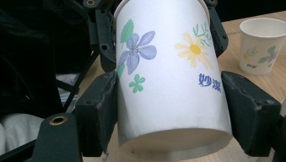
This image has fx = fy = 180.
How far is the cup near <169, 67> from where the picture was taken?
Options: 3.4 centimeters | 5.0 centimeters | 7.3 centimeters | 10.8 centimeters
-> 7.3 centimeters
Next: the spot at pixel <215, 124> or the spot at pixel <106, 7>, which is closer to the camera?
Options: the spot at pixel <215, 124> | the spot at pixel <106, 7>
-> the spot at pixel <215, 124>
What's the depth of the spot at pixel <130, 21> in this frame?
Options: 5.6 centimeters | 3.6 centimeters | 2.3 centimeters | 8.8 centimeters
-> 8.8 centimeters
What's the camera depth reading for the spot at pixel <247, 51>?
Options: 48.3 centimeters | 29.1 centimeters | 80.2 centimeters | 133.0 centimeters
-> 29.1 centimeters
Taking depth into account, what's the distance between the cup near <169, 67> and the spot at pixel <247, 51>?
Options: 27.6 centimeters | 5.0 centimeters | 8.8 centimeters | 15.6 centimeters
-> 27.6 centimeters
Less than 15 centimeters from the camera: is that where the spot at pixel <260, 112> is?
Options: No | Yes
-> Yes
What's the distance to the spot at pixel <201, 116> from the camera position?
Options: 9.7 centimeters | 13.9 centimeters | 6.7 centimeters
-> 6.7 centimeters
